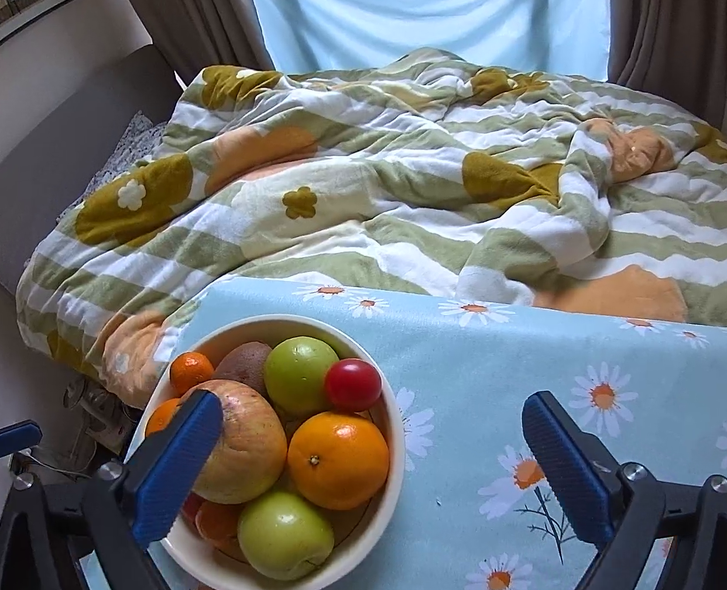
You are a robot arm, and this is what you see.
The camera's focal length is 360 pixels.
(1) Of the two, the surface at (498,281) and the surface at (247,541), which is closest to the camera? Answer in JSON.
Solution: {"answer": "surface at (247,541)"}
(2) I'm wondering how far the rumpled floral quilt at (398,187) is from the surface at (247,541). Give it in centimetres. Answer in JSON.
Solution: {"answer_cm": 57.7}
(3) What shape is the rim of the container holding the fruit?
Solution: Round, like a circle
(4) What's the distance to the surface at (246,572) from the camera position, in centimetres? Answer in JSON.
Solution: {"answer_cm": 16.9}
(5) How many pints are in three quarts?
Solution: Six pints
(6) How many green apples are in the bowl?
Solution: There are two green apples in the bowl.
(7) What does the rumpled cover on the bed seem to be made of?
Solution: It seems to be made of soft fabric.
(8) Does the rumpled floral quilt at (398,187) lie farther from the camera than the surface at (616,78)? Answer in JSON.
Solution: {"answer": false}
